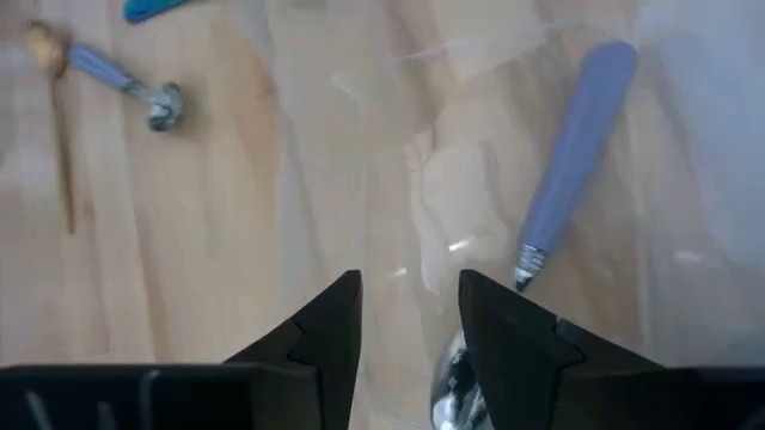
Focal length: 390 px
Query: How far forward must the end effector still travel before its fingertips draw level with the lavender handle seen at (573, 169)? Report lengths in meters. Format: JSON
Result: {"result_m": 0.050}
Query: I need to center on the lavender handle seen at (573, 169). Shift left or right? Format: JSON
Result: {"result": "right"}
